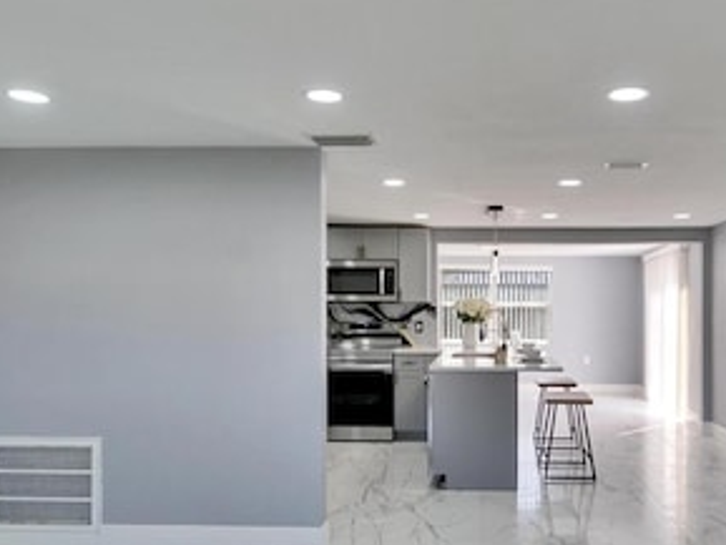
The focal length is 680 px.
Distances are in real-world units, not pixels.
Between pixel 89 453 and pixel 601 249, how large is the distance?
697 cm

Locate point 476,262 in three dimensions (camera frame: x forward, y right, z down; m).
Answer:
(10.55, 1.84, -0.14)

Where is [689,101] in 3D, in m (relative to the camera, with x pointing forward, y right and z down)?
(2.69, 1.36, -0.71)

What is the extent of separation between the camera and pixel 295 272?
3.87 metres

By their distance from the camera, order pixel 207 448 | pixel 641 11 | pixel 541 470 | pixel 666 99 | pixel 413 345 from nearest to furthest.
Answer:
pixel 641 11, pixel 666 99, pixel 207 448, pixel 541 470, pixel 413 345

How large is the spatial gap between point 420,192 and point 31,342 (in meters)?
2.67

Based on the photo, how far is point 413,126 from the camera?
3.29 meters

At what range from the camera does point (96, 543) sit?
158 inches

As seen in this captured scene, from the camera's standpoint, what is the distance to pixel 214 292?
3960 millimetres

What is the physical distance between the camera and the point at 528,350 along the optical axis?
593 centimetres

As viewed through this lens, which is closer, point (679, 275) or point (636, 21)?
point (636, 21)

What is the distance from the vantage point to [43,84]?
2.96 meters

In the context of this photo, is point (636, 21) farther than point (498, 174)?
No

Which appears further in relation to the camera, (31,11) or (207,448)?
(207,448)

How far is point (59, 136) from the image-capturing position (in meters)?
3.88

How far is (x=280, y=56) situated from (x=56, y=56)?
0.78 metres

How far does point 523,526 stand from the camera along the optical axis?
4045mm

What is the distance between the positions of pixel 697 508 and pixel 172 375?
343cm

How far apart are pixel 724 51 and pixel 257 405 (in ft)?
9.40

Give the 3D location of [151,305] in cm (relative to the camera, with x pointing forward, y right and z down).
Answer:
(403, -112, 20)

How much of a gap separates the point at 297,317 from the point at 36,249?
4.97 feet

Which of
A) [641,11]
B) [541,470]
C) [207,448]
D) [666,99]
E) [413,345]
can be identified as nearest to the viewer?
[641,11]

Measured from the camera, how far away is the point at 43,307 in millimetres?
4138
